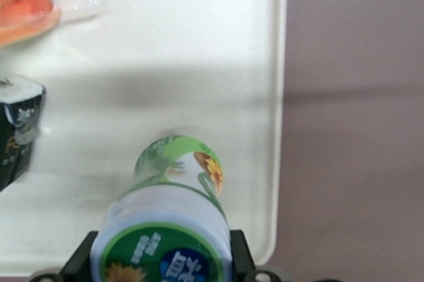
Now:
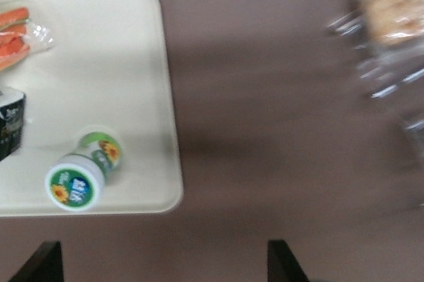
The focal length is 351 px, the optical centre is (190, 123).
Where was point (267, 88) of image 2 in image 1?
[423, 96]
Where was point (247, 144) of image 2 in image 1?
[378, 178]
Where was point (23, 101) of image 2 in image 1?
[41, 98]
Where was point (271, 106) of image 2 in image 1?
[423, 123]
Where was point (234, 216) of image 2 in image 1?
out of view
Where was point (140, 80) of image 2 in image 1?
[233, 74]
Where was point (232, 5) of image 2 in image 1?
out of view
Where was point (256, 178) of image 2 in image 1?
[383, 228]
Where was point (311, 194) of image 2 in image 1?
out of view
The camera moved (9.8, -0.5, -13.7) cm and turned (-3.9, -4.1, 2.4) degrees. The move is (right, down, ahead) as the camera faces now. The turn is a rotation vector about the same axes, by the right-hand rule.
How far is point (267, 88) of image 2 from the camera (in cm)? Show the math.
Same point in image 1: (423, 96)
Lens distortion: small
Without the rotation = (423, 96) rotated by (3.9, 4.1, -2.4) degrees = (461, 59)
Shift in x = 461 - 267 = 194 px
Pixels from centre = 461 - 190 = 271 px
Depth = (focal length · move right - pixels from centre · move ahead) / shift = (351 · 9.8 - 271 · (-13.7)) / 194 = (3439.8 - (-3712.7)) / 194 = 7152.5 / 194 = 36.9 cm
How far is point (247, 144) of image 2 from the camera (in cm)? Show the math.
Same point in image 1: (378, 178)
Lens distortion: small
Without the rotation = (378, 178) rotated by (3.9, 4.1, -2.4) degrees = (412, 147)
Shift in x = 412 - 247 = 165 px
Pixels from centre = 412 - 190 = 222 px
Depth = (focal length · move right - pixels from centre · move ahead) / shift = (351 · 9.8 - 222 · (-13.7)) / 165 = (3439.8 - (-3041.4)) / 165 = 6481.2 / 165 = 39.3 cm
